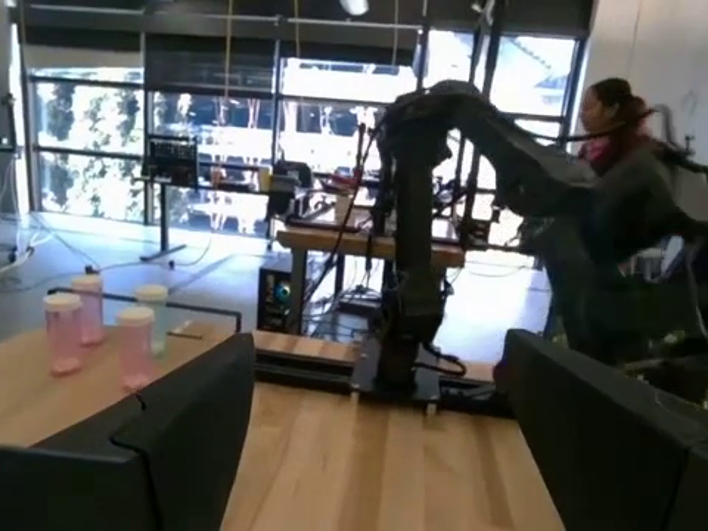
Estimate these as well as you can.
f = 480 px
Query: depth check: point (74, 28) beyond point (294, 201)? Write 1 for yes and 0 for no.
Result: 1
Query: how far is it point (46, 155) to point (74, 28)
Answer in m. Roughly is fine. Answer in a sentence.
Result: It comes to 1.2 m.
Query: Compute the depth of point (219, 148) in camera coordinates. Answer in m. Roughly is fine. Tell me briefly.
Result: Roughly 4.4 m from the viewpoint.
Query: Checking: how far is point (384, 65) from my camera right now, in m? Roughly is fine. Answer in a sentence.
Result: That's 4.3 m.
Query: What's the spatial distance between point (294, 201) and point (384, 65), in m? Roughly is fine. Tell me briefly.
Result: Best guess: 1.6 m.
